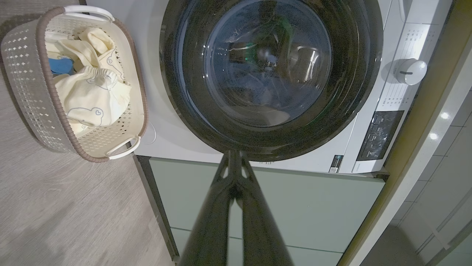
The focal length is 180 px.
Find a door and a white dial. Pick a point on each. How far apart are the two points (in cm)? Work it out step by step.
Door: at (269, 81), depth ≈ 46.1 cm
White dial: at (409, 70), depth ≈ 36.5 cm
Offset in the image plane ≈ 28.3 cm
Depth offset = 46.1 - 36.5 = 9.6 cm
Total distance = sqrt(offset in the image plane^2 + depth offset^2) = sqrt(28.3^2 + 9.6^2) = 29.9 cm
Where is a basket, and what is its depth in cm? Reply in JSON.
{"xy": [44, 111], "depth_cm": 30.3}
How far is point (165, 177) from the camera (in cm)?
67.2
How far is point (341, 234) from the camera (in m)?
0.633
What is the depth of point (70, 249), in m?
0.458
